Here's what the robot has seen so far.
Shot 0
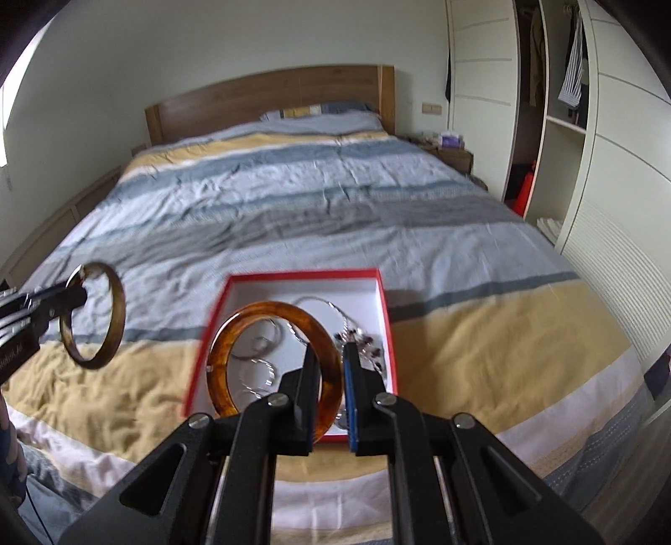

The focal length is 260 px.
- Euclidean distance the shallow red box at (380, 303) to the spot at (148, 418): 12 inches
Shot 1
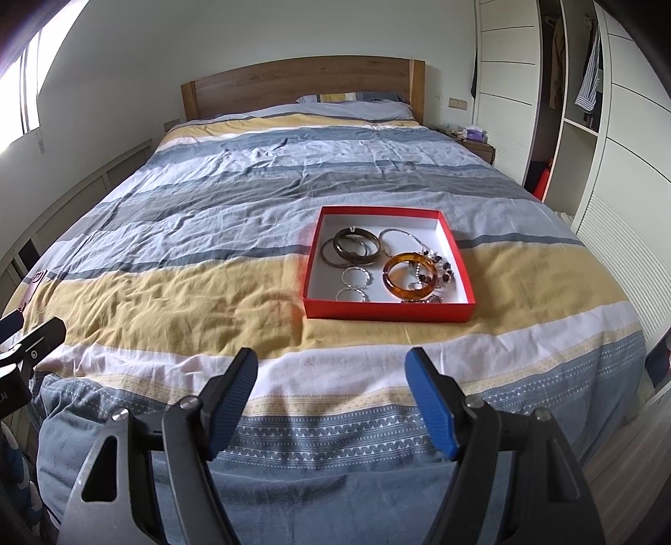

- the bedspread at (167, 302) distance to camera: 12 inches
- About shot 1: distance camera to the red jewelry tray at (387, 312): 11 inches
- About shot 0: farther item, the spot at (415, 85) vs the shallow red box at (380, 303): the spot at (415, 85)
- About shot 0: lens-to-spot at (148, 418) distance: 8 inches
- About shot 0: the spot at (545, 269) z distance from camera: 14 inches
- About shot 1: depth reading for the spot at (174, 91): 53 inches
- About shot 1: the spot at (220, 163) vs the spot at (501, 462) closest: the spot at (501, 462)
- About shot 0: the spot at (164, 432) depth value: 8 inches
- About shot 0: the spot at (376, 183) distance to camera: 26 inches
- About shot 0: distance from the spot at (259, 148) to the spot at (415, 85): 51 inches
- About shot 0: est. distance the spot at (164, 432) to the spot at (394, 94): 79 inches
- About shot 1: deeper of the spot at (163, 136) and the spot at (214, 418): the spot at (163, 136)
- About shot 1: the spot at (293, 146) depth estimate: 36 inches
